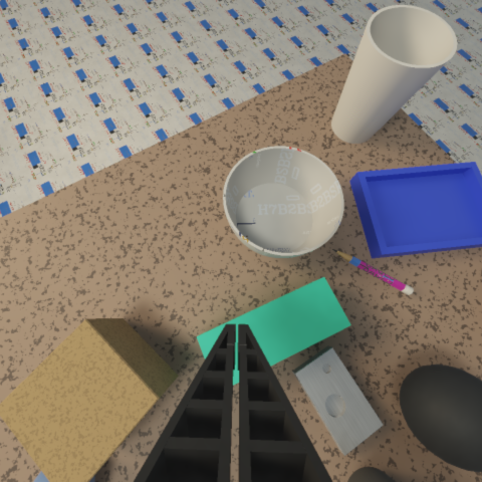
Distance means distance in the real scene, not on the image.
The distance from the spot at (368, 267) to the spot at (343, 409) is 5.1 in.
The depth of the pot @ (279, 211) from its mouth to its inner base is 1.9 in.
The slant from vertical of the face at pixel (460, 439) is 53 degrees.
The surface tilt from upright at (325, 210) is 14 degrees.
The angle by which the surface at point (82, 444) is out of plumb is 90 degrees.
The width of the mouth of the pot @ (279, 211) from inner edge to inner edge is 4.1 in.
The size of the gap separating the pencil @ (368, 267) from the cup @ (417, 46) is 5.6 in.
